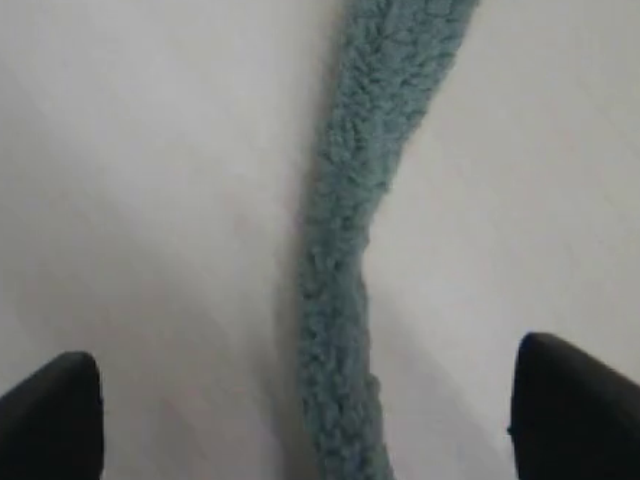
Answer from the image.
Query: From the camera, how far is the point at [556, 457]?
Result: 4.1 inches.
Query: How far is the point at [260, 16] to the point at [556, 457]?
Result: 5.6 inches.
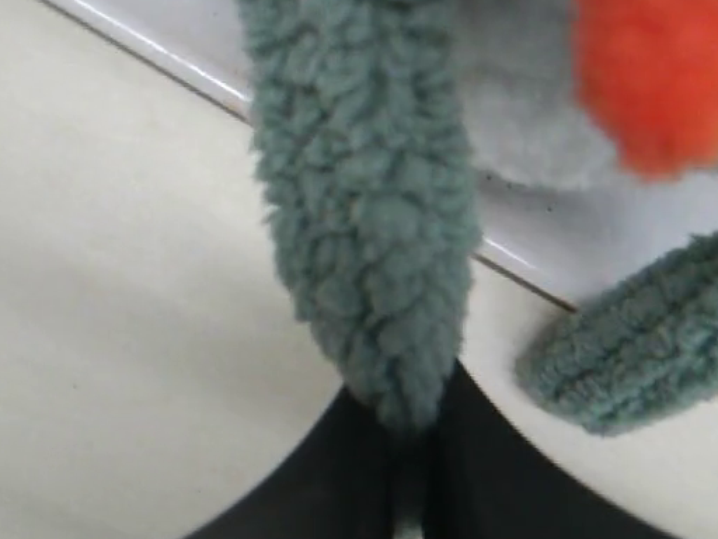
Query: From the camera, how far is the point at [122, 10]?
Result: 7.3 inches.
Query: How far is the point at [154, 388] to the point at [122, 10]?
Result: 4.0 inches.
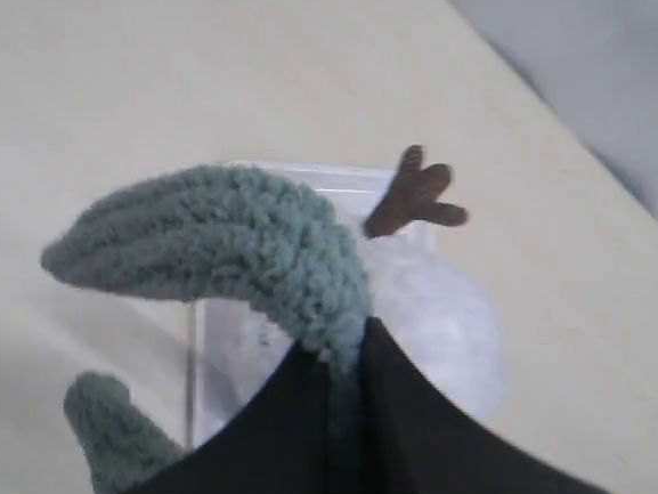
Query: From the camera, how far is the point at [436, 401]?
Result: 3.3 inches.
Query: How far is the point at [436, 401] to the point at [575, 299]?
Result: 20.4 inches.
